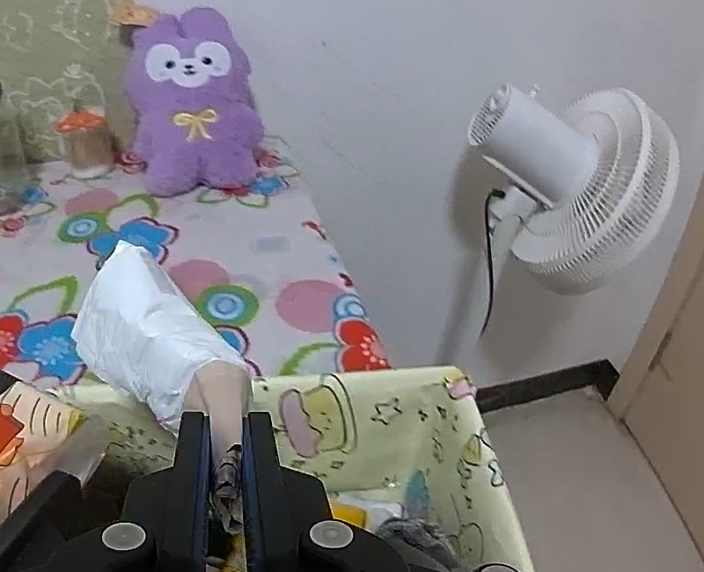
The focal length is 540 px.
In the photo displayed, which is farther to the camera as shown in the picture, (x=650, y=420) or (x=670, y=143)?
(x=650, y=420)

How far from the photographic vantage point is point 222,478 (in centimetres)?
10.6

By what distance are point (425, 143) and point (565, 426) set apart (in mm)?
855

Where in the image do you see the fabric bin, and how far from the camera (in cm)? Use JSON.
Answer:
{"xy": [437, 420], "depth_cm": 23.6}

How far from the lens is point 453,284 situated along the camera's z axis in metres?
0.954

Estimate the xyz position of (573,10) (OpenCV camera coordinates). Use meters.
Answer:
(0.361, -0.408, 0.705)

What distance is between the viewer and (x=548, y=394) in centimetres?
130.9

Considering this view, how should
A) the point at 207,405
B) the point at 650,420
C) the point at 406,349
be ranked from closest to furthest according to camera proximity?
1. the point at 207,405
2. the point at 406,349
3. the point at 650,420

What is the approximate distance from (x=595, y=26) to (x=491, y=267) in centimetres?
42.9

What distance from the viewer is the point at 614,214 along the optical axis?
0.564 metres

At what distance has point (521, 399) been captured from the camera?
1275 mm

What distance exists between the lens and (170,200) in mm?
526

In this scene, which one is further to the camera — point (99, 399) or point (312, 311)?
point (312, 311)

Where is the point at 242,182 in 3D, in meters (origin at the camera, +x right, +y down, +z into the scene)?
(-0.112, -0.108, 0.549)

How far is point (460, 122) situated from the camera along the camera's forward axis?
30.14 inches

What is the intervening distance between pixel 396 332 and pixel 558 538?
1.936 ft

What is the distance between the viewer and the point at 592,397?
4.413 ft

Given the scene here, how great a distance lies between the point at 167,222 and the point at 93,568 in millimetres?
462
